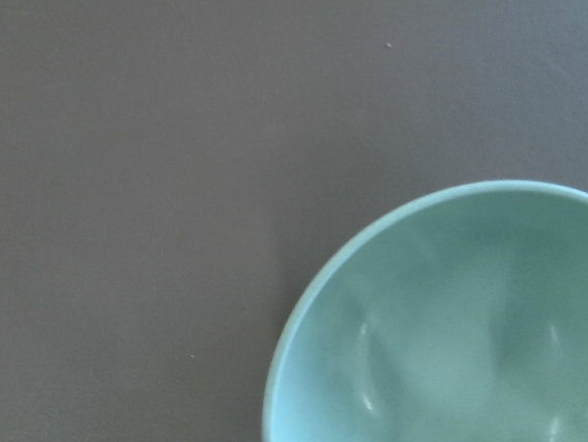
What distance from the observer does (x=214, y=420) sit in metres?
0.182

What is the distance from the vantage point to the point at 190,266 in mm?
179

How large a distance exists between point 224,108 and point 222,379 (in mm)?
102

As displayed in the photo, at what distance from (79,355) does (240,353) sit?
6.0cm

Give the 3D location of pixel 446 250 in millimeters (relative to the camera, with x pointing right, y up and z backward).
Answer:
(55, -11, -171)

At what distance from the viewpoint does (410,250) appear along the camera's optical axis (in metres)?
0.170

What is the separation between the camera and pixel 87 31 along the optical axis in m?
0.173

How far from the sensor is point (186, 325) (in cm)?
18.0

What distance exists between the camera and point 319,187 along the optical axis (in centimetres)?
17.9

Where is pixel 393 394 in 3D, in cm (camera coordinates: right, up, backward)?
(3.7, -6.4, -17.7)

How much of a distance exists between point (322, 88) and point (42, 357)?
0.473 feet

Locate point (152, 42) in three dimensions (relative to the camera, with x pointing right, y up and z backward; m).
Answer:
(-0.052, 0.065, -0.174)

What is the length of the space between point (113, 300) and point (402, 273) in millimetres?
107

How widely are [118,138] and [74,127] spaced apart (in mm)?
16

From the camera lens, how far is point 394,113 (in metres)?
0.179

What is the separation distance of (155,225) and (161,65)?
5.9 cm

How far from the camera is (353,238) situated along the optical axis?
179mm

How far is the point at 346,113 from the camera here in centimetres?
17.8
